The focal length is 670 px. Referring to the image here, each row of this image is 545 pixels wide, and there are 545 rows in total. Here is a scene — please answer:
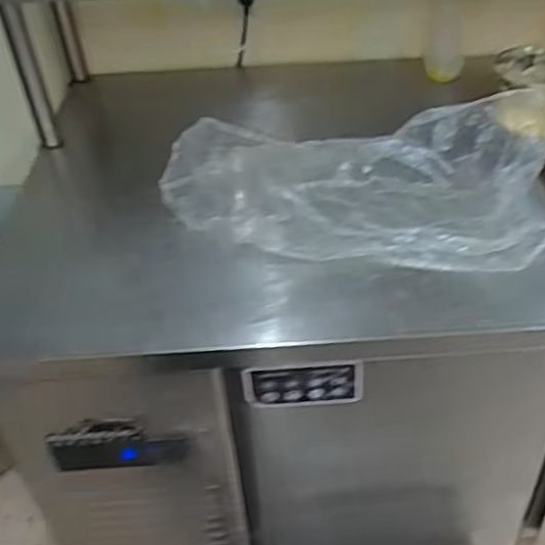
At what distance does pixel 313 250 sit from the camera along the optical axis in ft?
3.109

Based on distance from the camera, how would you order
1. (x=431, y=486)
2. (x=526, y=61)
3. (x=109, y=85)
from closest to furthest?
(x=431, y=486)
(x=526, y=61)
(x=109, y=85)

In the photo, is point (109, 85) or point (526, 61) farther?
point (109, 85)

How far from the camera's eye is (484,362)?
2.912ft

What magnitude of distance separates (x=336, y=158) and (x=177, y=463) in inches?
21.09

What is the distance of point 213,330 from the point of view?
0.864 m

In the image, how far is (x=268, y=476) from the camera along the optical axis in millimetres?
1069

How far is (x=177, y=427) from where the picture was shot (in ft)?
3.224

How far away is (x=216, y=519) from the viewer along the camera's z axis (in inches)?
45.38

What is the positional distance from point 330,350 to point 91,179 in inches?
27.59

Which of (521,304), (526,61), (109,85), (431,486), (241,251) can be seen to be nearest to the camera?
(521,304)

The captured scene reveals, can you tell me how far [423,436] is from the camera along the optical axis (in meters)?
0.996

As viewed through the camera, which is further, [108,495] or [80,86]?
[80,86]

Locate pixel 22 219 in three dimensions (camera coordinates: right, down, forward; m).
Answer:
(-0.521, -0.111, 1.456)

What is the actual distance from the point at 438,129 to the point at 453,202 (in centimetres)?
12.0

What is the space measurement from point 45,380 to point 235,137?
1.697 ft

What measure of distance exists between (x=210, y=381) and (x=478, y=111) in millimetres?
580

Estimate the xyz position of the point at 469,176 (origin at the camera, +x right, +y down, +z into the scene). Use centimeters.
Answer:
(30.9, -15.1, 103.1)

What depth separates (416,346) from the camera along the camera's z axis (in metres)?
0.857

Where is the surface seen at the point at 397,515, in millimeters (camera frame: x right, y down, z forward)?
(210, 408, 1130)

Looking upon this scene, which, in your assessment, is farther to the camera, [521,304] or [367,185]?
[367,185]

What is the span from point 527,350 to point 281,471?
42.8cm

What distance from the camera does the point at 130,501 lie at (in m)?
1.116
